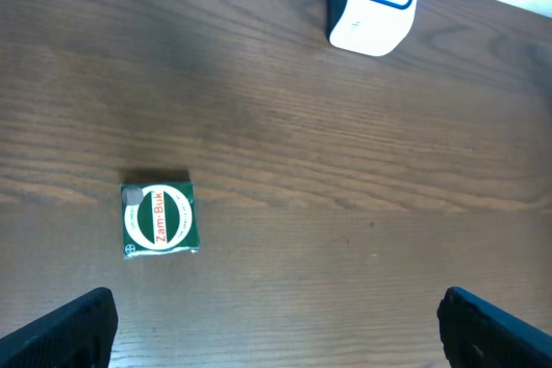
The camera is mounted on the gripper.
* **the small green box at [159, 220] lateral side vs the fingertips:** left
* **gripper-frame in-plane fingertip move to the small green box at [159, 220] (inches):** left 3.9 / down 3.2
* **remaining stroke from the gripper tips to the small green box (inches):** 7.1
